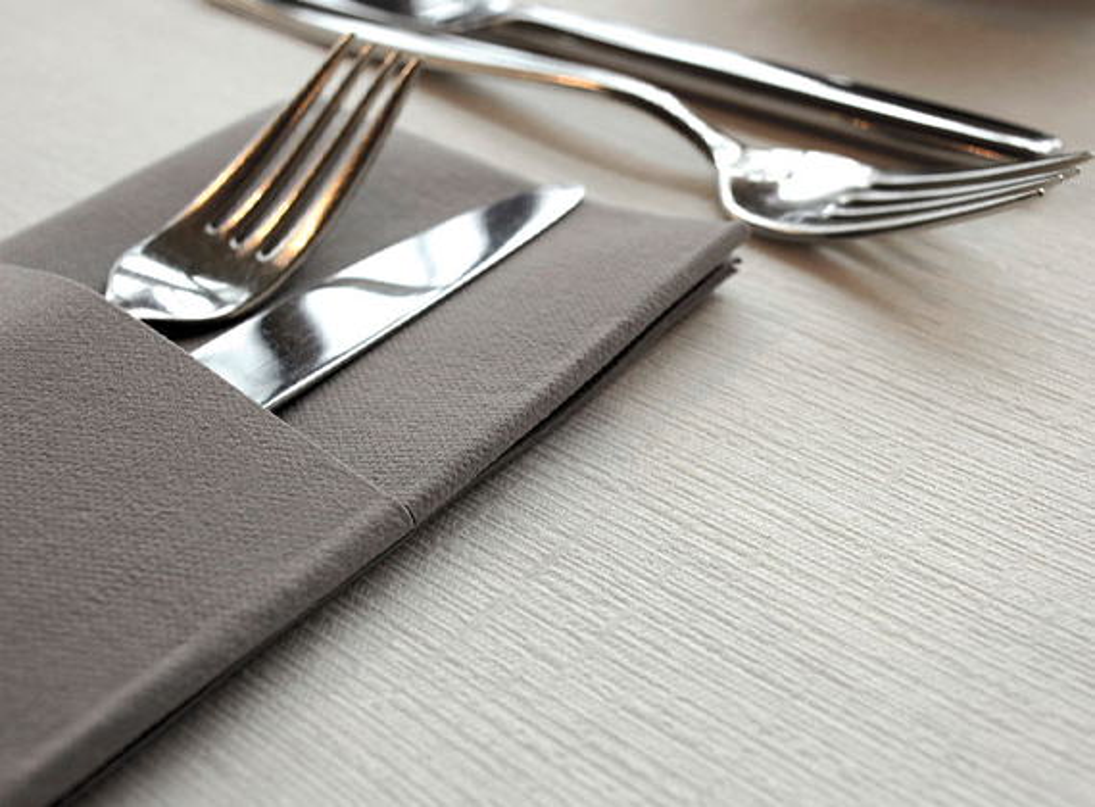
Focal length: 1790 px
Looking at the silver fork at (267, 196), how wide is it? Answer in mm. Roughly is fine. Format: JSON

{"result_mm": 21}

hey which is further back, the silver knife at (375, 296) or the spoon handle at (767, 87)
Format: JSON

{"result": "spoon handle"}

